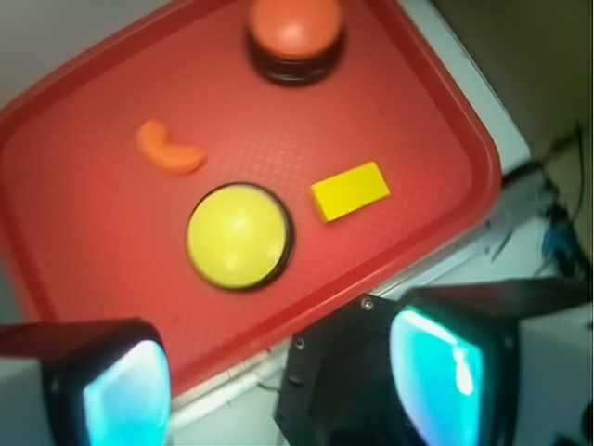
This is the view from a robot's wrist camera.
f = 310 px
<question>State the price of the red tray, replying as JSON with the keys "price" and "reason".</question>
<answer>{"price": null, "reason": "The price can't be told from the photo."}</answer>
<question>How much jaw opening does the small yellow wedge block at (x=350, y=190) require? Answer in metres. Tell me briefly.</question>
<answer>Approximately 0.032 m.</answer>
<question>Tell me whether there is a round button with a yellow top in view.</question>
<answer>Yes, there is.</answer>
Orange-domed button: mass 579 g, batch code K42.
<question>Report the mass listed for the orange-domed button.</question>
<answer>The orange-domed button's listed mass is 579 g.</answer>
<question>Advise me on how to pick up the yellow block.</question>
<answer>Grip it across its narrow sides.</answer>
